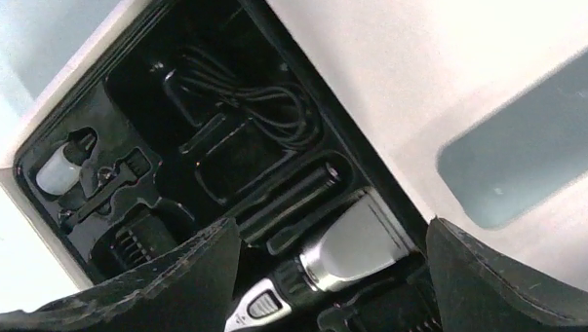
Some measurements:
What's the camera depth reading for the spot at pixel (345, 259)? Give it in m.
0.219

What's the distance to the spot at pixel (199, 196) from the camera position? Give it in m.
0.258

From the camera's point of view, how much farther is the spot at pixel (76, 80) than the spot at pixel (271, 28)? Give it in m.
0.044

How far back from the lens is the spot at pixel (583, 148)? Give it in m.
0.172

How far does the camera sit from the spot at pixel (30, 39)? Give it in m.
0.321

